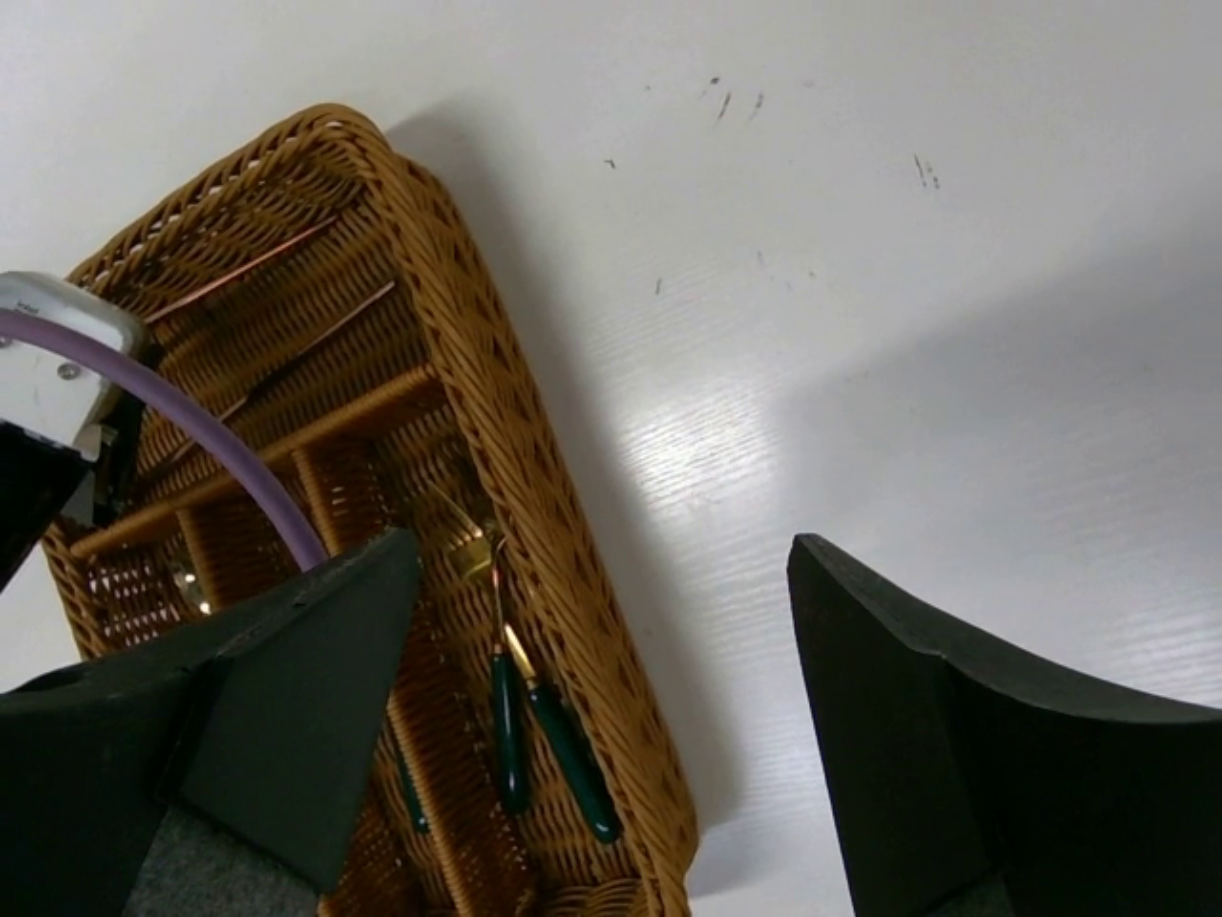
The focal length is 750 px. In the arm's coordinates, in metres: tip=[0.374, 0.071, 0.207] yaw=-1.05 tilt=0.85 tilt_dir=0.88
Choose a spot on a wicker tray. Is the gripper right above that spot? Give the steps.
Wicker tray: pixel (417, 392)
Spot straight below the gripper: (779, 461)
Offset right in the image ≈ -0.149 m
Offset up in the image ≈ 0.029 m
Image right, in the arm's axes = (cos(yaw), sin(yaw)) = (cos(-1.05), sin(-1.05)) = (0.498, -0.867)
Image up, in the arm's axes = (-sin(yaw), cos(yaw)) = (0.867, 0.498)
Move = offset right × image right + offset up × image up = -0.149 × (0.498, -0.867) + 0.029 × (0.867, 0.498) = (-0.049, 0.144) m
Goal = tip + move = (0.374, 0.071) + (-0.049, 0.144) = (0.325, 0.215) m
Distance to move = √((-0.049)² + 0.144²) = 0.152 m
Lined up (within 0.02 m)? 0.152 ≥ 0.02, so no
